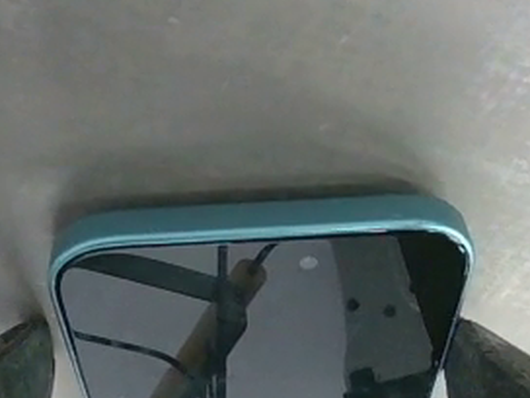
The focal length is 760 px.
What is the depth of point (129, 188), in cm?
12.3
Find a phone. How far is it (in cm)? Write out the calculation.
Position in the image: (258, 342)
Edges: (84, 395), (434, 377)
Apparent size = sqrt((434 - 84)^2 + (395 - 377)^2) = 350 px
Real size ≈ 7.0 cm
Depth = focal length * real size / apparent size = 760 * 7.0 / 350 = 15.2 cm
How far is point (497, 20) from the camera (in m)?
0.11
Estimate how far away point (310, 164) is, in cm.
12.3
